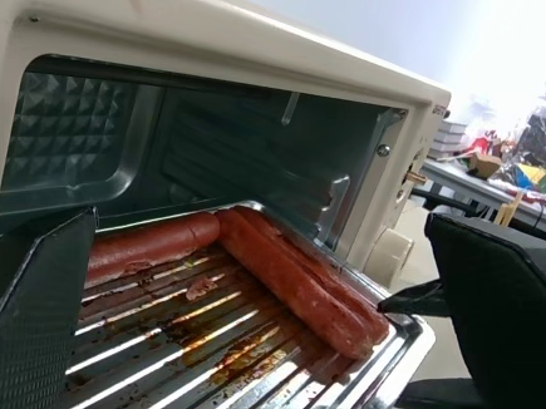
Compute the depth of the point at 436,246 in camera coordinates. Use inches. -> 4.1 inches
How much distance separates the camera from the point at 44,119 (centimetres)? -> 32.2 centimetres
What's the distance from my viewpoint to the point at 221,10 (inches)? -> 4.7 inches
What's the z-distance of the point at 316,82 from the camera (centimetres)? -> 18.3 centimetres
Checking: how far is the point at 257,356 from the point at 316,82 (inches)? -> 4.9 inches
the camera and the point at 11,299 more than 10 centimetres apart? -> nope
